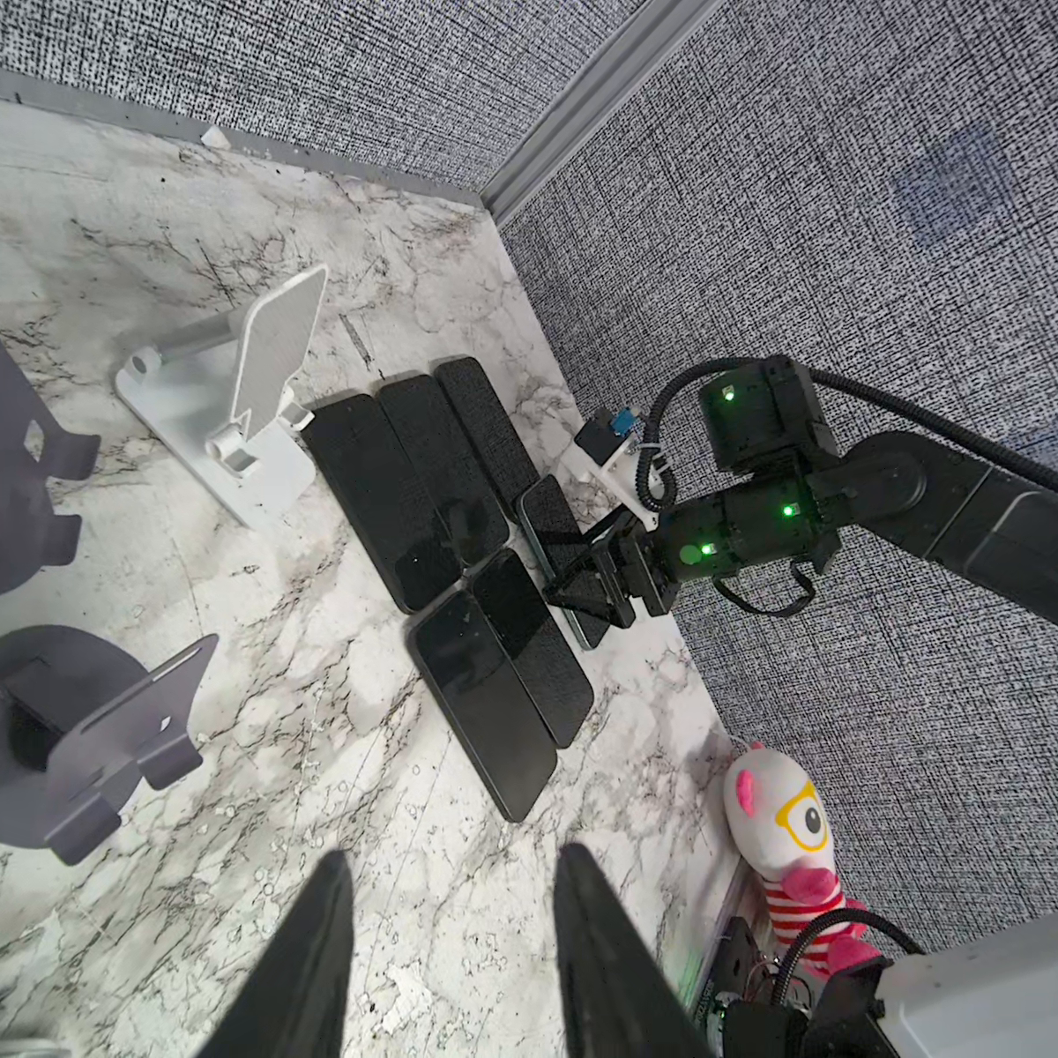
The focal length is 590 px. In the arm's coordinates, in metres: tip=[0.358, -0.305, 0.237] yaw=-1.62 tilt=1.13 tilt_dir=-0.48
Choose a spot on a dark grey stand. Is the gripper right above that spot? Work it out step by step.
Dark grey stand: at (88, 736)
Going straight down, the gripper lands at: (81, 891)
Offset right in the image ≈ -0.032 m
Offset up in the image ≈ 0.037 m
Image right, in the arm's axes = (cos(yaw), sin(yaw)) = (cos(-1.62), sin(-1.62)) = (-0.049, -0.999)
Image up, in the arm's axes = (-sin(yaw), cos(yaw)) = (0.999, -0.049)
Move = offset right * image right + offset up * image up = -0.032 * (-0.049, -0.999) + 0.037 * (0.999, -0.049) = (0.039, 0.030) m
Goal = tip + move = (0.358, -0.305) + (0.039, 0.030) = (0.397, -0.275) m
Length of the move = sqrt(0.039^2 + 0.030^2) = 0.049 m
Lined up (within 0.02 m)? 0.049 >= 0.02, so no
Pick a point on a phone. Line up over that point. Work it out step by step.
Phone: at (511, 604)
Going straight down, the gripper lands at: (81, 891)
Offset right in the image ≈ 0.255 m
Offset up in the image ≈ 0.185 m
Image right, in the arm's axes = (cos(yaw), sin(yaw)) = (cos(-1.62), sin(-1.62)) = (-0.049, -0.999)
Image up, in the arm's axes = (-sin(yaw), cos(yaw)) = (0.999, -0.049)
Move = offset right * image right + offset up * image up = 0.255 * (-0.049, -0.999) + 0.185 * (0.999, -0.049) = (0.172, -0.264) m
Goal = tip + move = (0.358, -0.305) + (0.172, -0.264) = (0.530, -0.569) m
Length of the move = sqrt(0.172^2 + (-0.264)^2) = 0.315 m
Lined up already (within 0.02 m)? 0.315 >= 0.02, so no
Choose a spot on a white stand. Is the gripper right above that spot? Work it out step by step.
White stand: at (206, 383)
Going straight down, the gripper lands at: (81, 891)
Offset right in the image ≈ -0.003 m
Offset up in the image ≈ 0.243 m
Image right, in the arm's axes = (cos(yaw), sin(yaw)) = (cos(-1.62), sin(-1.62)) = (-0.049, -0.999)
Image up, in the arm's axes = (-sin(yaw), cos(yaw)) = (0.999, -0.049)
Move = offset right * image right + offset up * image up = -0.003 * (-0.049, -0.999) + 0.243 * (0.999, -0.049) = (0.243, -0.009) m
Goal = tip + move = (0.358, -0.305) + (0.243, -0.009) = (0.601, -0.314) m
Length of the move = sqrt(0.243^2 + (-0.009)^2) = 0.243 m
Lined up (within 0.02 m)? 0.243 >= 0.02, so no
